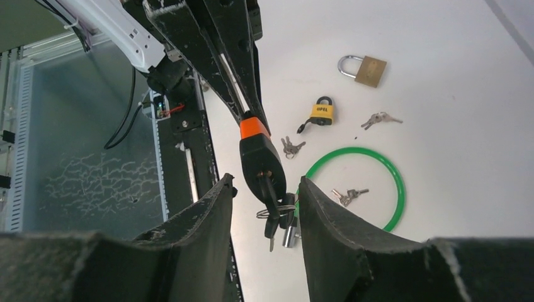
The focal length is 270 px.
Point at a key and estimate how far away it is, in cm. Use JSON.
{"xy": [386, 117], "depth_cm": 57.2}
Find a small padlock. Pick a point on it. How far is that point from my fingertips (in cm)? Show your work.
Where the fingertips would meet: pixel (266, 181), depth ~ 14.9 cm
Small padlock: pixel (368, 77), depth ~ 59.6 cm
Forward = object depth - fingertip depth = 59.6 - 14.9 = 44.7 cm
Right of the fingertips ~ 21.9 cm
Down from the fingertips ~ -18.0 cm
Distance = sqrt(forward**2 + right**2 + down**2) = sqrt(44.7**2 + 21.9**2 + (-18.0)**2) = 52.9 cm
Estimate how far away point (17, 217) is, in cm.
61.7
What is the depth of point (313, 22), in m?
0.681
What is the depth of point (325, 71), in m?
0.630
